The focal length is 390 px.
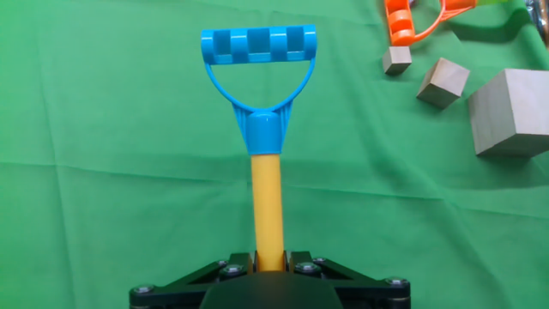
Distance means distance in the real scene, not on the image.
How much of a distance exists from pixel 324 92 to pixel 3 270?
307mm

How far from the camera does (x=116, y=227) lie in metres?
0.32

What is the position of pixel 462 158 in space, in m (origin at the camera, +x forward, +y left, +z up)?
(0.368, -0.175, -0.007)

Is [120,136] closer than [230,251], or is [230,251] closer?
[230,251]

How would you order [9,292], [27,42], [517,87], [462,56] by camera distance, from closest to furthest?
[9,292]
[517,87]
[27,42]
[462,56]

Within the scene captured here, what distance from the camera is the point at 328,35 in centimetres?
39.8

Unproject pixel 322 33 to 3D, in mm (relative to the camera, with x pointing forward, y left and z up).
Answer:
(399, -46, 121)

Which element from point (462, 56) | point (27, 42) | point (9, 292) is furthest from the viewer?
point (462, 56)

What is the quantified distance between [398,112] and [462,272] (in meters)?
0.15

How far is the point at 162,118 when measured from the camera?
351 millimetres

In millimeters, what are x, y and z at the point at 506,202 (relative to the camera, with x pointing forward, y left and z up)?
(358, -211, -47)

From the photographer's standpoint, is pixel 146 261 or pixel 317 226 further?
pixel 317 226

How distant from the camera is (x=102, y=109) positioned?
348 millimetres

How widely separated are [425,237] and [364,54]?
18.6cm

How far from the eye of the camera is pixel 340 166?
35.4 cm

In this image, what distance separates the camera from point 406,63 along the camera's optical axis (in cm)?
37.3

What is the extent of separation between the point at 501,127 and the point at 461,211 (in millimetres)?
81

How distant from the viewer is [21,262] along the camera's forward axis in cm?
30.1

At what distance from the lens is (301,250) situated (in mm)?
325

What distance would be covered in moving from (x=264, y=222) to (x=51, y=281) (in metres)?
0.23

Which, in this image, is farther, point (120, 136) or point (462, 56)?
point (462, 56)

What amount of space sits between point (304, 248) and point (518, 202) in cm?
20.4

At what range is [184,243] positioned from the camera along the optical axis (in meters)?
0.32
